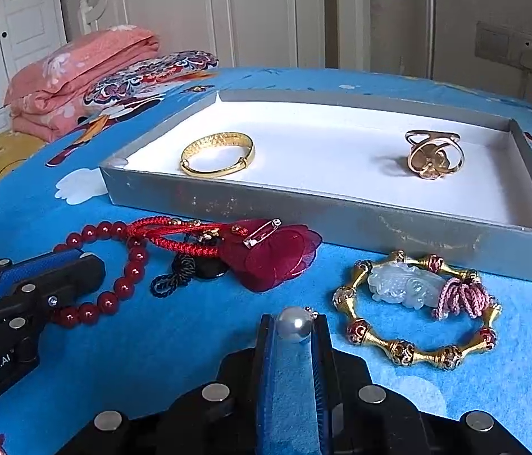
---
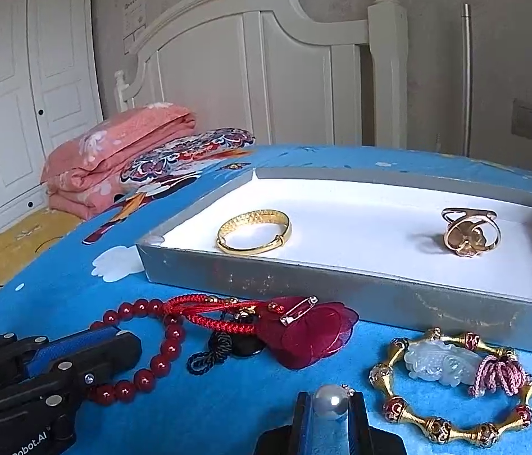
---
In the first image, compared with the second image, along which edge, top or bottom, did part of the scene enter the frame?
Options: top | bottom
bottom
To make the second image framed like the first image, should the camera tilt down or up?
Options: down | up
down
